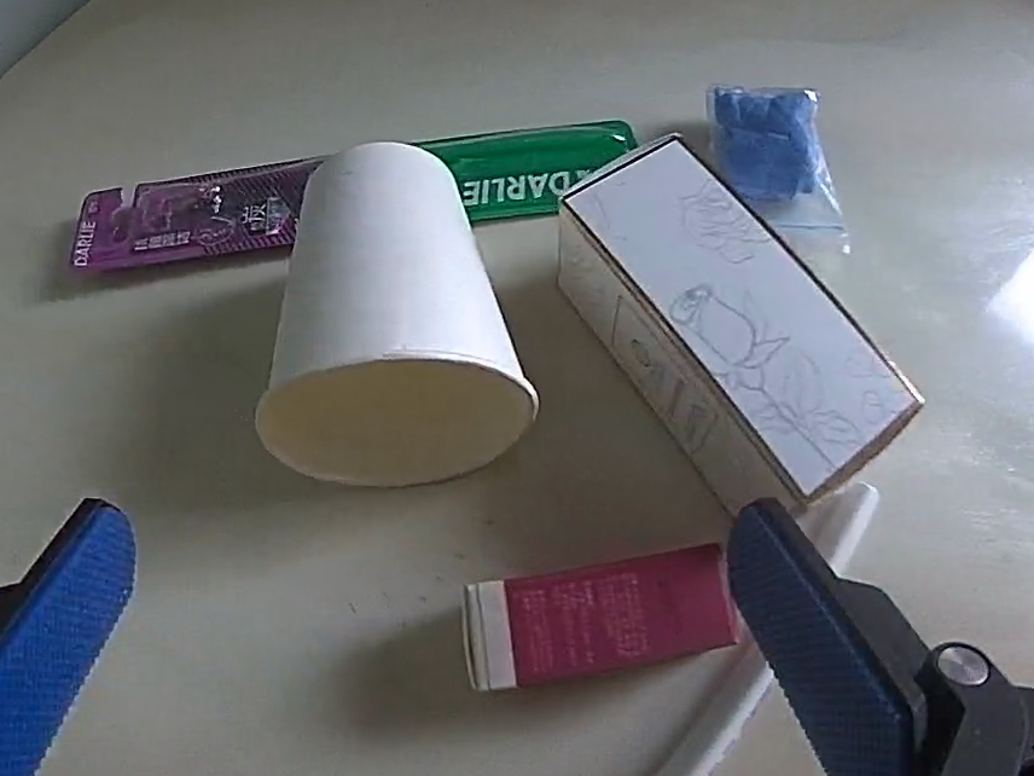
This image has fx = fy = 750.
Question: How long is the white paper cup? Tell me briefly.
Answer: Probably 9.8 cm.

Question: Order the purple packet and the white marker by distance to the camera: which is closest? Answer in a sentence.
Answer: The white marker is closer to the camera.

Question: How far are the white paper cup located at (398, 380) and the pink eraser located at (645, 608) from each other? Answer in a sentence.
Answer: My estimate is 8.6 cm.

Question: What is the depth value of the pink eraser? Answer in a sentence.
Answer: I'd say 17.2 cm.

